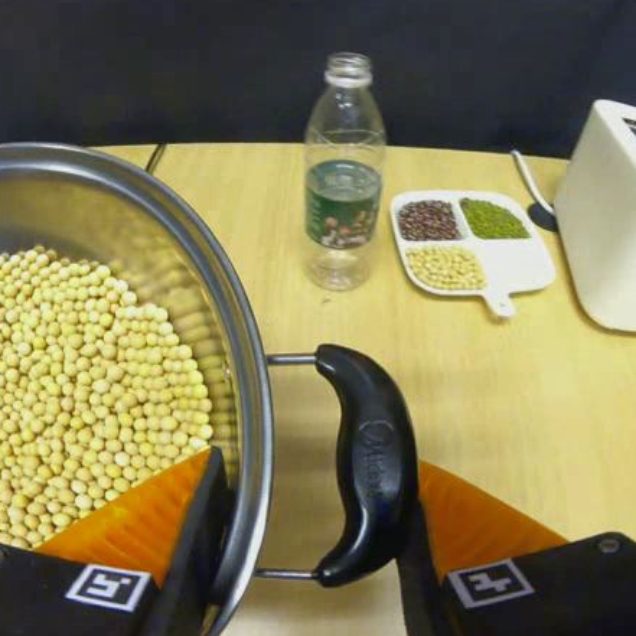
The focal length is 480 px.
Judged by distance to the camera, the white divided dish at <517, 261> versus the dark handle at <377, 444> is farther.
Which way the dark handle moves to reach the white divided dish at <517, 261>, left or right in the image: right.
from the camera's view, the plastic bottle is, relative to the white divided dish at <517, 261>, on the left.
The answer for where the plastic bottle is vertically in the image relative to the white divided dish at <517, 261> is up.
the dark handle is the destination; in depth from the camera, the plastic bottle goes closer
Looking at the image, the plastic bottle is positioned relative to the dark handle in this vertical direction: up.
